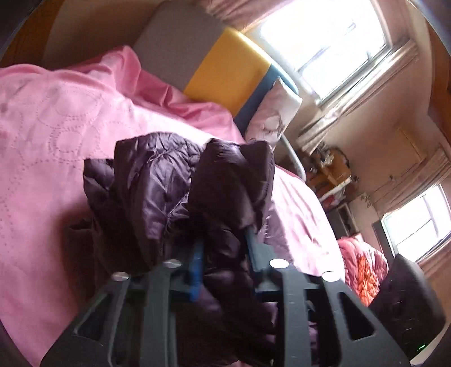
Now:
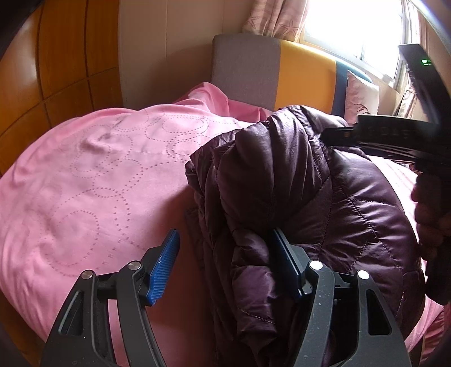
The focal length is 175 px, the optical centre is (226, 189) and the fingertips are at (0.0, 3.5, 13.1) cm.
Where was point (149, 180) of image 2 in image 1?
[28, 184]
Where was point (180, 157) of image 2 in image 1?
[59, 155]
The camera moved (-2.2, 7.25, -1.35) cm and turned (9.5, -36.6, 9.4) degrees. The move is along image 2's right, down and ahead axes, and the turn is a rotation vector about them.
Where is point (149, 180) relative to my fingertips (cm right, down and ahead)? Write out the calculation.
Same point in image 1: (28, 184)
Lens distortion: too large to triangulate
Depth ≈ 25.4 cm
Right of the camera ≈ -12.0 cm
Down from the camera ≈ -1.5 cm
Offset = (right, down, depth) - fingertips = (-12.0, -1.5, 25.4) - (0.0, 3.5, 13.1) = (-12.0, -5.0, 12.3) cm
Between the fingers? no
